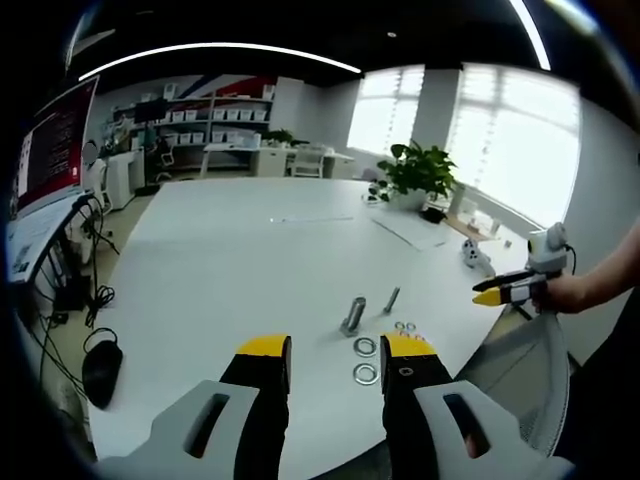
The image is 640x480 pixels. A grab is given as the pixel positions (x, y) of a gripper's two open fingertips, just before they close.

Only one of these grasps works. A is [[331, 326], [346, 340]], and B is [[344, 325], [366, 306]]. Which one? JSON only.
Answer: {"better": "B", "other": "misses"}

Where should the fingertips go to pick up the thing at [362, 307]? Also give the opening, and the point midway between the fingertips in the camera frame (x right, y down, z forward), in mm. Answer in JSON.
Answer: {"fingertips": [[339, 304], [371, 326]], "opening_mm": 61, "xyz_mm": [34, 108, 300]}

